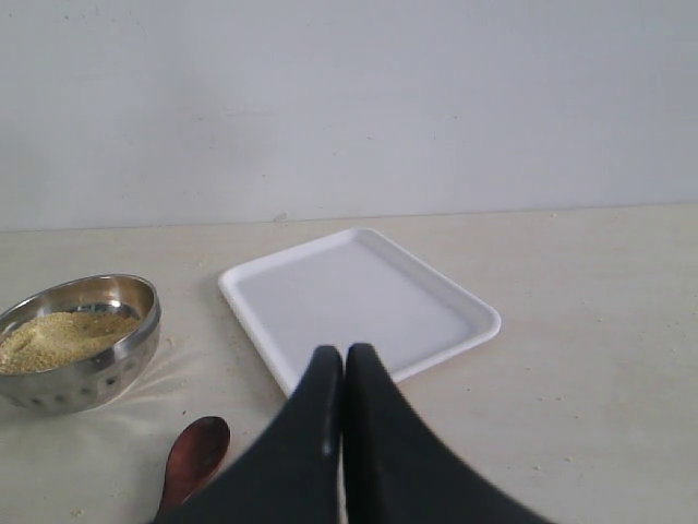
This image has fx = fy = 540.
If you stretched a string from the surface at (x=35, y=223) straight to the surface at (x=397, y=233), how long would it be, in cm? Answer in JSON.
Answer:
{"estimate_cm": 54.0}
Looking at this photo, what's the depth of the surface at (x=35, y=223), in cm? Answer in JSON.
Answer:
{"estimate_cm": 79.8}
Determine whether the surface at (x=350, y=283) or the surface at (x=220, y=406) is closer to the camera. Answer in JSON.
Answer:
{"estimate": "surface at (x=220, y=406)"}
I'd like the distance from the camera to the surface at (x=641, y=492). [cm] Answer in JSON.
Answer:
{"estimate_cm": 31.6}
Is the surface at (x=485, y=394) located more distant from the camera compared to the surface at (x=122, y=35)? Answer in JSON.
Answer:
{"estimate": false}
